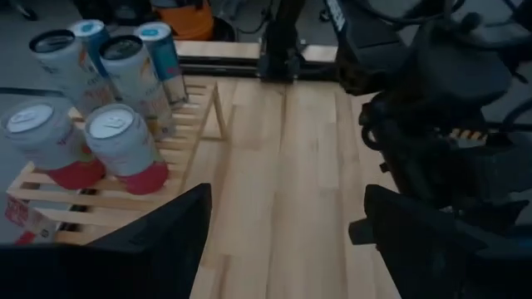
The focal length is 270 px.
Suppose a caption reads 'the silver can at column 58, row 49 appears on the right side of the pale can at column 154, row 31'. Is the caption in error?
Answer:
yes
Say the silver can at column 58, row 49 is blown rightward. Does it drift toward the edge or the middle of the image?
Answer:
the middle
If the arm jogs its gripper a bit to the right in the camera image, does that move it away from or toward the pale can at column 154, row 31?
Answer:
away from
